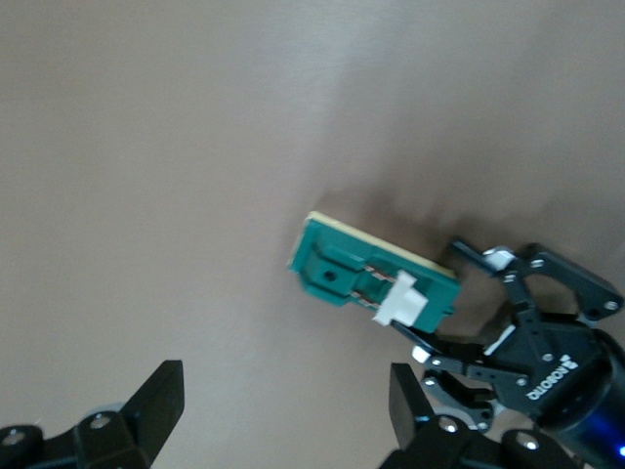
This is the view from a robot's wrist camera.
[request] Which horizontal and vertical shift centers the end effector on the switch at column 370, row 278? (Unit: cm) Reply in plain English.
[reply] For the TCP to aim directly at the switch at column 370, row 278, the required in-plane correction is 5 centimeters right and 2 centimeters up.
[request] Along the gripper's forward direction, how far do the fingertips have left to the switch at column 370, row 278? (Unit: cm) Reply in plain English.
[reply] The fingertips would come level with the switch at column 370, row 278 after a forward move of 11 centimeters.
